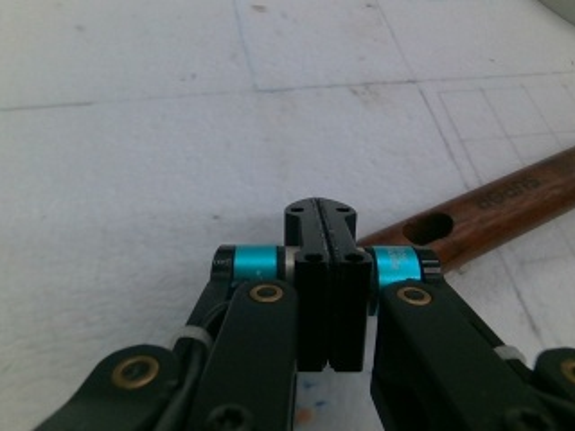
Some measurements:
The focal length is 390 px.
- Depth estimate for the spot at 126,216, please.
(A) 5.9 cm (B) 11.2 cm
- (B)
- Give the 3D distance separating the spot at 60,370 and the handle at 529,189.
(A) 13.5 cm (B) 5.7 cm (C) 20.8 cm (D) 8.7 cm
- (A)
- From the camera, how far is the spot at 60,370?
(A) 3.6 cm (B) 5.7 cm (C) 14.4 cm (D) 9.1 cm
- (D)
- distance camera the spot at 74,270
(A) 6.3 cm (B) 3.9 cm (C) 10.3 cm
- (C)
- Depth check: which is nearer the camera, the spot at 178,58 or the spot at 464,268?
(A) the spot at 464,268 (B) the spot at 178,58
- (A)
